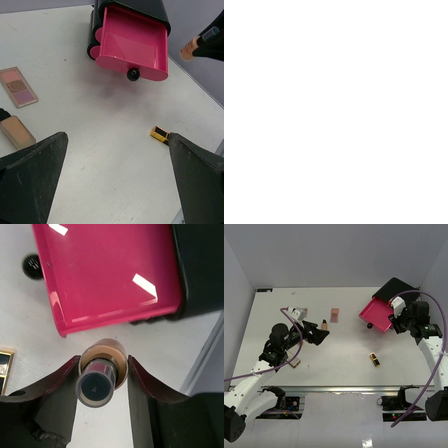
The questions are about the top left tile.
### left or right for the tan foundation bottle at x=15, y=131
left

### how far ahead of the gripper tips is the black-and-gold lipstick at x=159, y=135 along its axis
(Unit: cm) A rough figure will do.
19

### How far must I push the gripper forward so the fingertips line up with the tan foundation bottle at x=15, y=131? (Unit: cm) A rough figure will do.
11

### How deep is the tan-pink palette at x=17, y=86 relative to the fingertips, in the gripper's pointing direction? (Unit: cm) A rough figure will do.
23

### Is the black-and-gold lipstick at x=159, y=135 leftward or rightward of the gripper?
right

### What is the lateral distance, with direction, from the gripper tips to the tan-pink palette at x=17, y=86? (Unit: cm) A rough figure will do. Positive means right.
-24

